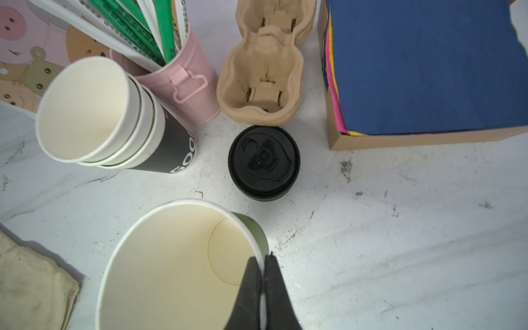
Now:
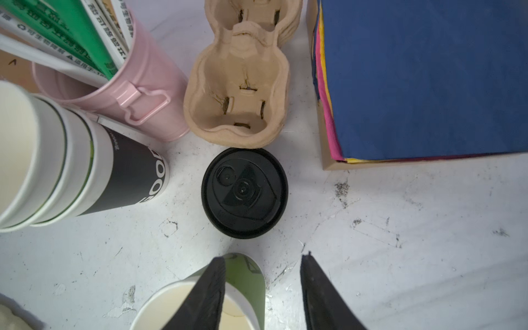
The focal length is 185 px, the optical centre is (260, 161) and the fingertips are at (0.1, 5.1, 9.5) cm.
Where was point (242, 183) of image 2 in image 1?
[263, 151]
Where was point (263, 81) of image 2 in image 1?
[281, 75]
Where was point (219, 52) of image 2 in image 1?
[246, 50]
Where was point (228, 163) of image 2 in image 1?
[251, 136]
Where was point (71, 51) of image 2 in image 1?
[136, 44]
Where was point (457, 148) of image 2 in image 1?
[442, 125]
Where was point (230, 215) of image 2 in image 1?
[253, 176]
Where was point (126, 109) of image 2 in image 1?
[175, 87]
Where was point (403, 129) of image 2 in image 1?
[397, 110]
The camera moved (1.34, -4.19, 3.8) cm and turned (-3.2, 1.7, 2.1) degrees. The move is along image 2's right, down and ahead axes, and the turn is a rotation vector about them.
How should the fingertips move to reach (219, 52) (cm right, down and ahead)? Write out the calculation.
Same point in image 1: (246, 50)
Lens distortion: small
Corrected for the turn = (246, 50) rotated by (3.2, -1.7, -2.1) degrees = (235, 36)
Parallax in x = 235 - 219 = 16 px
Pixels from centre = 235 - 260 = -25 px
Depth = (focal length × move right - pixels from centre × move ahead) / parallax = (185 × 1.34 - (-25) × 3.8) / 16 = (247.9 - (-95)) / 16 = 342.9 / 16 = 21.4 cm
Right of the camera ≈ -4.8 cm
Down from the camera ≈ -11.7 cm
Offset = (right, down, depth) - fingertips = (-4.8, -11.7, 21.4) - (0.1, 5.1, 9.5) = (-4.9, -16.8, 11.9) cm
If I closed now, would that point be between the fingertips? no
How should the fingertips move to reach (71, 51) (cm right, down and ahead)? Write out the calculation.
Same point in image 1: (136, 44)
Lens distortion: small
Corrected for the turn = (136, 44) rotated by (3.2, -1.7, -2.1) degrees = (118, 31)
Parallax in x = 118 - 71 = 47 px
Pixels from centre = 118 - 260 = -142 px
Depth = (focal length × move right - pixels from centre × move ahead) / parallax = (185 × 1.34 - (-142) × 3.8) / 47 = (247.9 - (-539.6)) / 47 = 787.5 / 47 = 16.8 cm
Right of the camera ≈ -17.3 cm
Down from the camera ≈ -9.3 cm
Offset = (right, down, depth) - fingertips = (-17.3, -9.3, 16.8) - (0.1, 5.1, 9.5) = (-17.4, -14.4, 7.3) cm
If I closed now, would that point be between the fingertips? no
